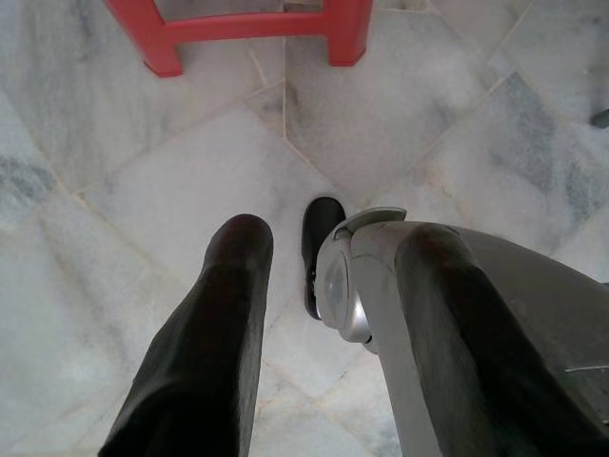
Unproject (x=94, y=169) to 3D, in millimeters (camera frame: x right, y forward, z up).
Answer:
(-334, 610, 94)

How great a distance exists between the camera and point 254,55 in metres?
0.60

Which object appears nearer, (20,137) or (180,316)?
(180,316)

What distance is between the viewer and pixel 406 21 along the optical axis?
0.61m

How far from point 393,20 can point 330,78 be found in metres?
0.14

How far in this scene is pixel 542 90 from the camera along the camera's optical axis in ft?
2.03

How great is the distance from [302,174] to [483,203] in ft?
1.00

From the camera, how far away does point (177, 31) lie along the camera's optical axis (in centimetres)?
47.3

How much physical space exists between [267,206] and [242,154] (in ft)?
0.30

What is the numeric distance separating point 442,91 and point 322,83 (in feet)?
0.64

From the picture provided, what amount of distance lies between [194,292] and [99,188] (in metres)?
0.63

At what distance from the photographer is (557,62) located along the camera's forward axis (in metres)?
0.62

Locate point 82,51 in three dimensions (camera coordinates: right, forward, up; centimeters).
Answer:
(-34.6, 59.5, 27.6)

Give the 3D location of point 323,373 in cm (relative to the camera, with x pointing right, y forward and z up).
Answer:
(3.0, 64.2, -24.1)

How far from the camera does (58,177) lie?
610mm

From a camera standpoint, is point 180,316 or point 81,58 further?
point 81,58

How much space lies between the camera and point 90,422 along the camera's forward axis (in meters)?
0.65

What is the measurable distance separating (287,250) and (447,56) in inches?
15.92

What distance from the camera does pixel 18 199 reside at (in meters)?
0.61

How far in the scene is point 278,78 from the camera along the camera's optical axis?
0.60 meters

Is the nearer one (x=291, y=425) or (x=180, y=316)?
(x=180, y=316)
